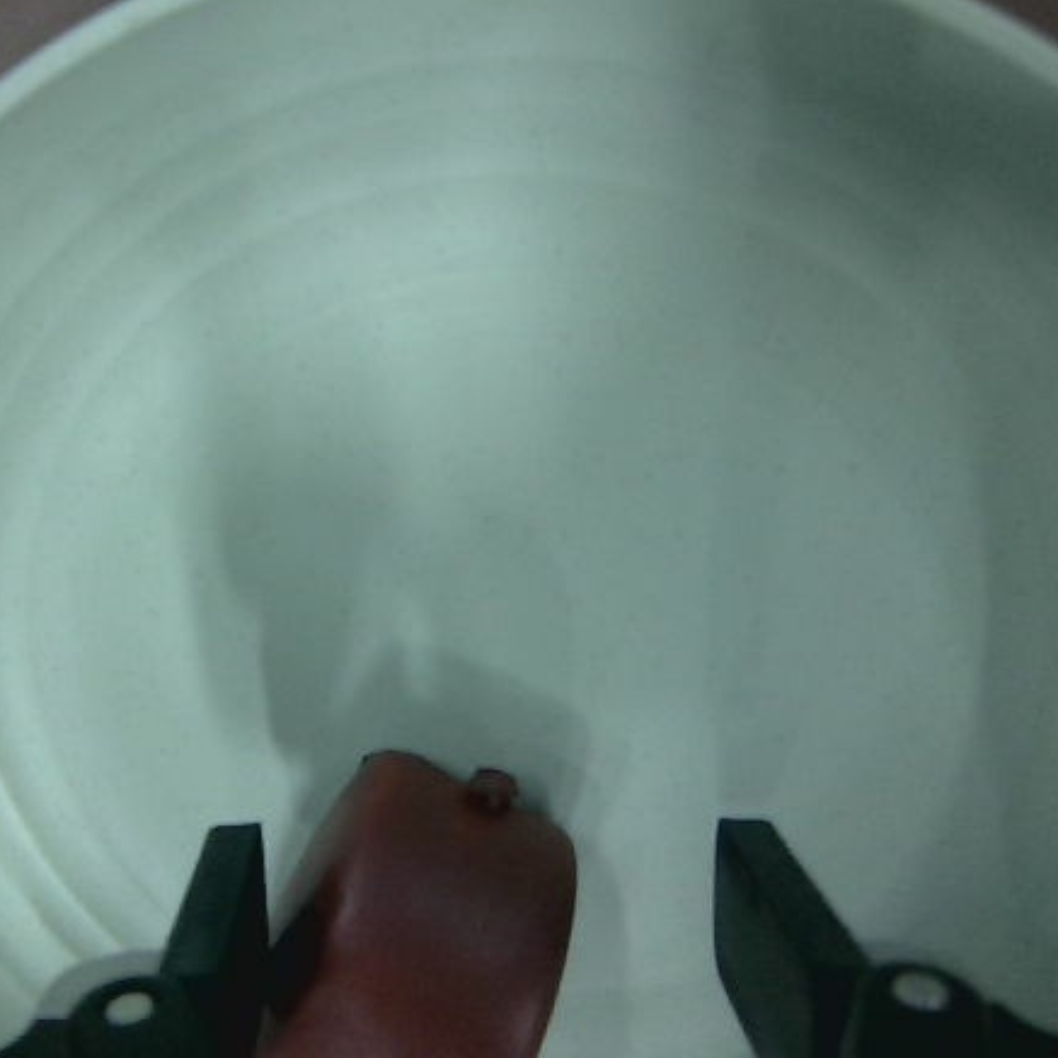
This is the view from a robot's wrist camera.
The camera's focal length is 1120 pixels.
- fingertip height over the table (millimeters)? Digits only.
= 17
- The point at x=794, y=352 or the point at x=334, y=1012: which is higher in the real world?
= point at x=334, y=1012
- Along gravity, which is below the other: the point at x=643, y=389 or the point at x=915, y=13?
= point at x=643, y=389
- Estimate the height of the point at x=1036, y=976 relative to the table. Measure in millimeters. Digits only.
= 16
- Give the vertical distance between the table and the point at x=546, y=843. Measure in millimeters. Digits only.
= 15
